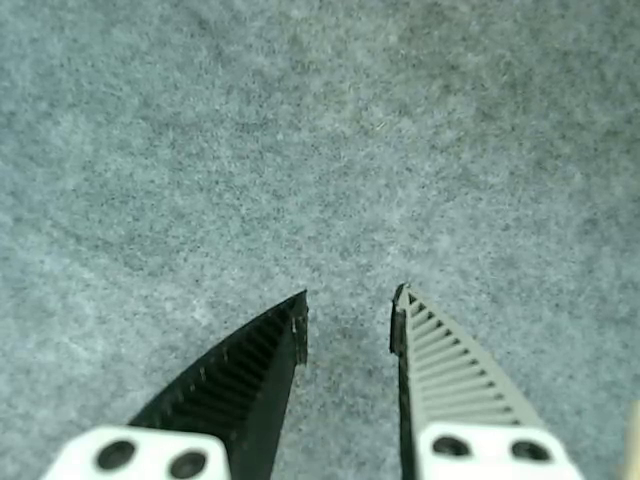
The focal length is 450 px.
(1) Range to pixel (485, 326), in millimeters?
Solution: Roughly 149 millimeters from the viewpoint.
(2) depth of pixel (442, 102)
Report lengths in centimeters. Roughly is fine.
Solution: 15 centimeters or so.
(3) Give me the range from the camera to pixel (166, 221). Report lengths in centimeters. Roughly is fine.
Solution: 14 centimeters.
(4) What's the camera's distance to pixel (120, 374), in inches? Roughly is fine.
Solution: I'd estimate 5 inches.
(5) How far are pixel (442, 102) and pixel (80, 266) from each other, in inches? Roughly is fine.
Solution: roughly 5 inches
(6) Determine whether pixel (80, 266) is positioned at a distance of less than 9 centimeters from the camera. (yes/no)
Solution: No.
